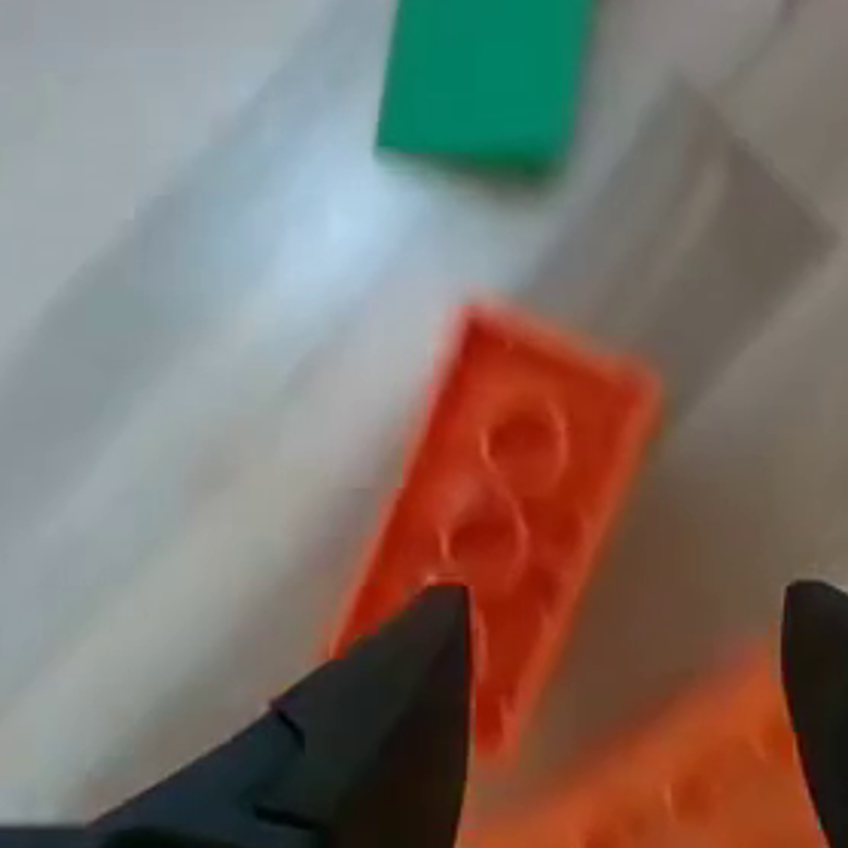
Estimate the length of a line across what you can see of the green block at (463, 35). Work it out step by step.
True size ~ 3.1 cm
Edge pixels: (396, 25), (583, 55)
Apparent size = sqrt((583 - 396)**2 + (55 - 25)**2) = 189 px
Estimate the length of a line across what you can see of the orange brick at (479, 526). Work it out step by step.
True size ~ 3.2 cm
Edge pixels: (399, 494), (591, 572)
Apparent size = sqrt((591 - 399)**2 + (572 - 494)**2) = 207 px
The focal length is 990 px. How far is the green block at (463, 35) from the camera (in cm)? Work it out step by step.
Distance = focal length * true size / apparent size = 990 * 3.1 / 189 = 16.2 cm
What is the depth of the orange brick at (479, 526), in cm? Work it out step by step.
Distance = focal length * true size / apparent size = 990 * 3.2 / 207 = 15.3 cm
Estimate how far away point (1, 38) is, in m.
0.156
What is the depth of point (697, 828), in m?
0.157
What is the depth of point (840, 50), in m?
0.167
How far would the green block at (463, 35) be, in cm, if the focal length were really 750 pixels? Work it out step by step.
Distance = focal length * true size / apparent size = 750 * 3.1 / 189 = 12.3 cm
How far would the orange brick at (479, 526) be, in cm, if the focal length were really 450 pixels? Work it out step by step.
Distance = focal length * true size / apparent size = 450 * 3.2 / 207 = 7.0 cm
